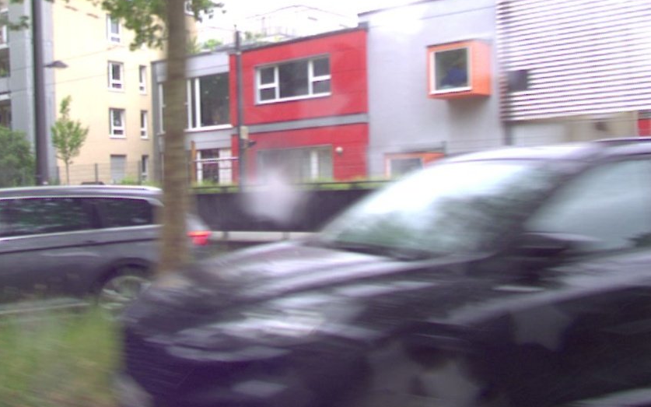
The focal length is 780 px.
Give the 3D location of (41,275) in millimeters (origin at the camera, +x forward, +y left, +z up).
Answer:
(6963, 2645, -649)

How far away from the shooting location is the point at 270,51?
3239 centimetres

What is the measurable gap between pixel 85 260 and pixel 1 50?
3898 cm

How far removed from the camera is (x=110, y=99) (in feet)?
148

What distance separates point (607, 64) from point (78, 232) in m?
21.2

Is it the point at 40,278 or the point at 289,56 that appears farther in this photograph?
the point at 289,56

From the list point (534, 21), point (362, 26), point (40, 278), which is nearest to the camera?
point (40, 278)

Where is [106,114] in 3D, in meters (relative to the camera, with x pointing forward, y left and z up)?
(44.84, 13.08, 5.17)

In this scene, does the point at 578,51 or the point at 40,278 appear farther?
the point at 578,51

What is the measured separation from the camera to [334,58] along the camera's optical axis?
30.4 metres

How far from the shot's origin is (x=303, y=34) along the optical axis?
62.1 meters

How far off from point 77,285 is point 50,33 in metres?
37.8

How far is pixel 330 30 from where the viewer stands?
30439 millimetres

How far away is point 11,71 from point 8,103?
3104 millimetres

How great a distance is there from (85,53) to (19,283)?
39.4m

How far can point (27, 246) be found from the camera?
272 inches

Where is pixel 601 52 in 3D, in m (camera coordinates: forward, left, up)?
(24.98, -8.30, 4.49)

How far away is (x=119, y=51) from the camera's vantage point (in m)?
45.8

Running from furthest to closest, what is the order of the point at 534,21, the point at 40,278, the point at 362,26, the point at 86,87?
the point at 86,87 → the point at 362,26 → the point at 534,21 → the point at 40,278

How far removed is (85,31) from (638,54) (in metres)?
30.5

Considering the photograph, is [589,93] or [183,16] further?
[589,93]

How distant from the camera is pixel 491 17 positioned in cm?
2723

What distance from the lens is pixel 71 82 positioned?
42.6m
